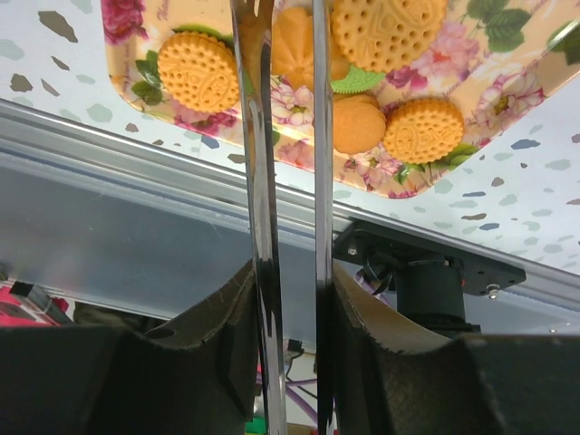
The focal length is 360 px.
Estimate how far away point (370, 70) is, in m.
0.161
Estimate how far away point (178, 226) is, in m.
0.373
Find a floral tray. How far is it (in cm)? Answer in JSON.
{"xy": [500, 56], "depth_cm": 17.5}
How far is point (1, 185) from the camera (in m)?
0.346
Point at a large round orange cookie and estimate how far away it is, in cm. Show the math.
Position in the image: (426, 129)
Endpoints: (386, 131), (463, 131)
Apparent size = 463 - 386 = 77 px
Physical size ~ 4.4 cm
Depth = focal length * physical size / apparent size = 360 * 4.4 / 77 = 20.6 cm
